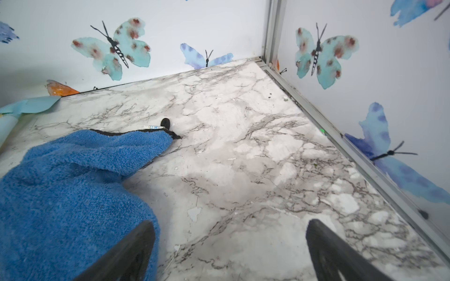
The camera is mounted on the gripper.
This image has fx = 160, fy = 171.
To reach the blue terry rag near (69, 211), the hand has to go left.
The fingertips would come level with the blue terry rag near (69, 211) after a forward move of 0.027 m.
